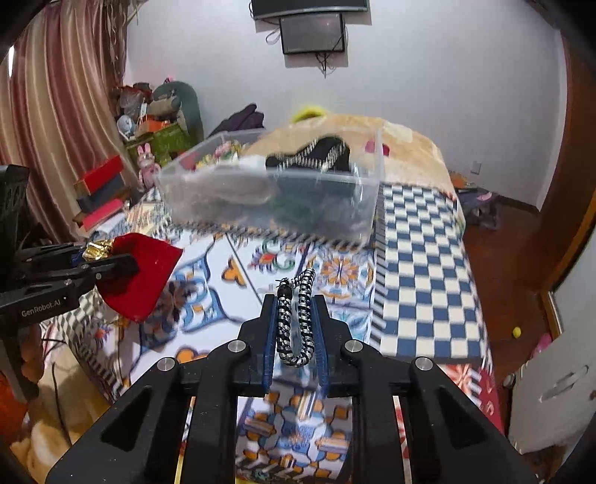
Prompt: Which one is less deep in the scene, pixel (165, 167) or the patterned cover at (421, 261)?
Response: The patterned cover at (421, 261)

